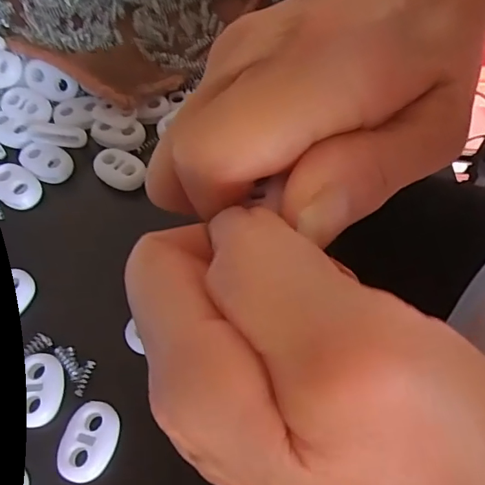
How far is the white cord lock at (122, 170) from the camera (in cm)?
20.0
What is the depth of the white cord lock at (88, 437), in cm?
15.1
